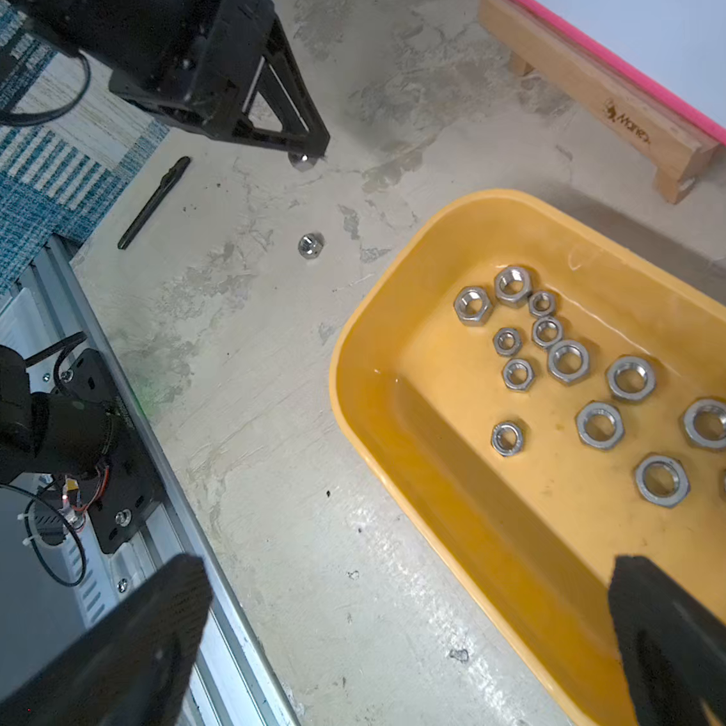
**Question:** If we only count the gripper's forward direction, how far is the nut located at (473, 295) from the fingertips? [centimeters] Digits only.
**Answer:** 22.5

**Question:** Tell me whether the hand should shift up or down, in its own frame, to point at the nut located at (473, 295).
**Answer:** down

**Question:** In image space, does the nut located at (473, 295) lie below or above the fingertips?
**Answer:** above

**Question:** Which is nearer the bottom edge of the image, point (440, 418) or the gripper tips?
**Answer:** the gripper tips

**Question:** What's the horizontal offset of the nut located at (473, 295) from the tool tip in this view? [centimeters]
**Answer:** right by 4.4

